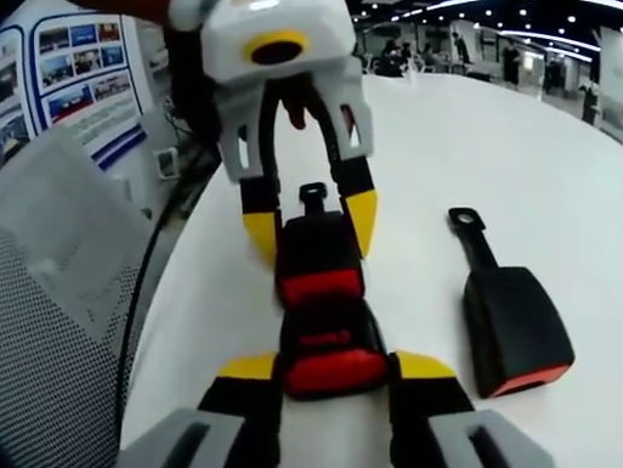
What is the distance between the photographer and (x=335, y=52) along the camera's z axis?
0.095 metres

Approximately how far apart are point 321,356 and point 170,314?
0.424 ft

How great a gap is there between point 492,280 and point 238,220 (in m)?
0.219

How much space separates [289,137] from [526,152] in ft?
1.298

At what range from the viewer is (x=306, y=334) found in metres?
0.115

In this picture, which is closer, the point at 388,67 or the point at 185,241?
the point at 185,241

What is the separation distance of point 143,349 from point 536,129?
731mm

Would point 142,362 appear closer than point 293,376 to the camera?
No

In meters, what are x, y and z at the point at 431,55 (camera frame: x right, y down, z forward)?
(2.522, -3.945, 4.151)

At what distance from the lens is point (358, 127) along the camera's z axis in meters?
0.145

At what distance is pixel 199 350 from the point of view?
14.1 cm

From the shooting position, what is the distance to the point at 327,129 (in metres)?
0.152

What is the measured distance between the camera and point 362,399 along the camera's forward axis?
105mm

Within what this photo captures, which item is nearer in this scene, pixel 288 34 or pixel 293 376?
pixel 288 34

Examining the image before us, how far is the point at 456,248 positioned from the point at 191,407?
8.12 inches

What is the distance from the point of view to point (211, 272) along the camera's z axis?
0.195 m

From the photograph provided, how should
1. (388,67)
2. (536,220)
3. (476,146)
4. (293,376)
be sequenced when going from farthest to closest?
1. (388,67)
2. (476,146)
3. (536,220)
4. (293,376)

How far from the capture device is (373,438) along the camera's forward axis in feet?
0.290

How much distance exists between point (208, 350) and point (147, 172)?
6.196 ft

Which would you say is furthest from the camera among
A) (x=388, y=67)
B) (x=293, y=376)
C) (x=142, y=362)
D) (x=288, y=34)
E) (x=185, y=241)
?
(x=388, y=67)

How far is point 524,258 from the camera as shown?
0.146 meters

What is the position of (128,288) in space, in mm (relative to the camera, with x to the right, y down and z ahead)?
(-159, 45, 176)

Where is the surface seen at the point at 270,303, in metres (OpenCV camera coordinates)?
(-0.027, 0.045, 0.163)
